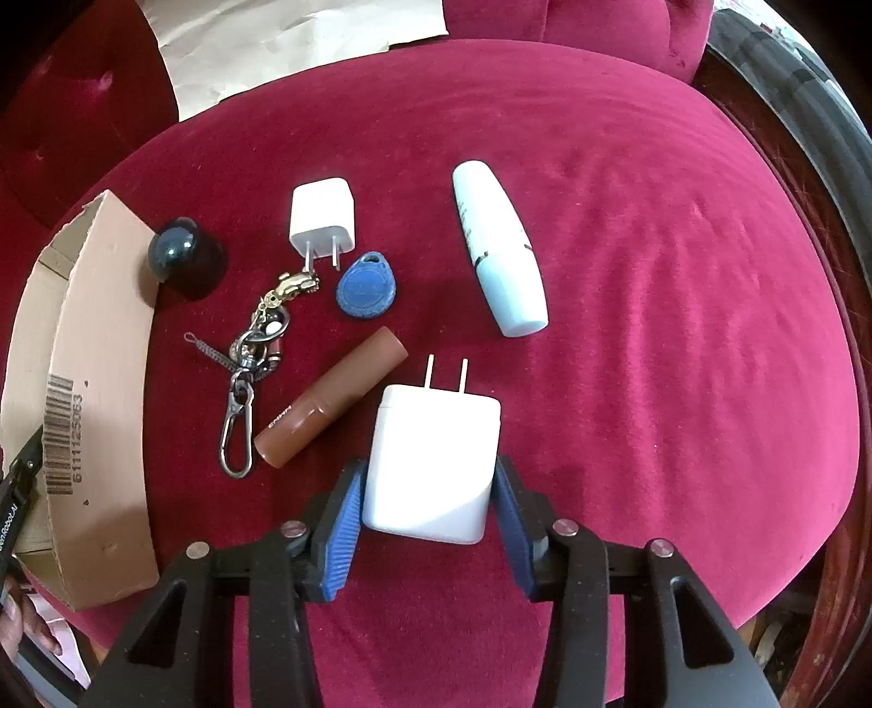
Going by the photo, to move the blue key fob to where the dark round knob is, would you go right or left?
Left

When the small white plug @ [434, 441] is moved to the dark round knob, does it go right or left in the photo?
Left

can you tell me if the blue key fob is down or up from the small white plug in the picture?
Up

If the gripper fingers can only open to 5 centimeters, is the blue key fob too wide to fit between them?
No

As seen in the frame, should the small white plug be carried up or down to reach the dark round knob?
Up

